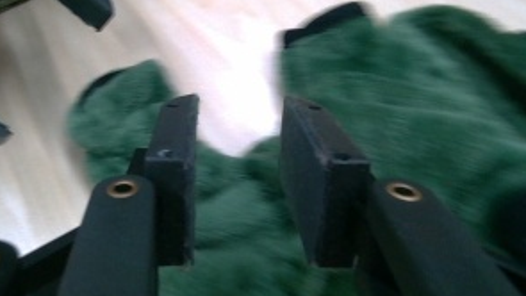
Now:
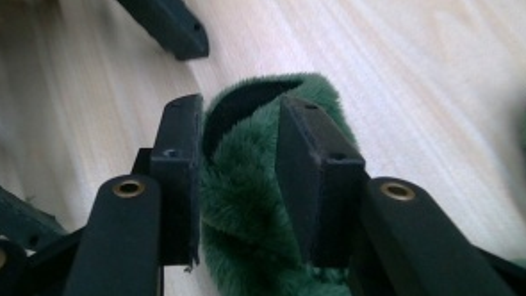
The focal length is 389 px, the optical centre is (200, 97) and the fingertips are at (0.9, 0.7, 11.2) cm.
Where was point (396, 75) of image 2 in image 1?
[212, 55]
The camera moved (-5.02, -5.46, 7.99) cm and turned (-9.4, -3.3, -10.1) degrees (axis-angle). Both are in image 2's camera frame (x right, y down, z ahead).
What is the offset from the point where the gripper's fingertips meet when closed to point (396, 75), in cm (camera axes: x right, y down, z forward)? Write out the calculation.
Match in image 1: (212, 55)
Lens distortion: small
Without the rotation = (212, 55) rotated by (9.4, 3.3, 10.1) degrees = (248, -6)
Shift in x = 248 - 396 = -148 px
Pixels from centre = 248 - 200 = 48 px
Depth = (focal length × move right - pixels from centre × move ahead) / shift = (389 × (-5.02) - 48 × 7.99) / (-148) = (-1952.78 - 383.52) / (-148) = -2336.3 / (-148) = 15.8 cm
Right of the camera = (x - centre x) × depth / focal length = (396 - 200) × 15.8 / 389 = 8.0 cm
Down from the camera = (y - centre y) × depth / focal length = (75 - 97) × 15.8 / 389 = -0.9 cm
From the fingertips = (right, down, depth) - fingertips = (8.0, -0.9, 15.8) - (0.9, 0.7, 11.2) = (7.1, -1.6, 4.6) cm
Would closing now pinch that exact spot? no
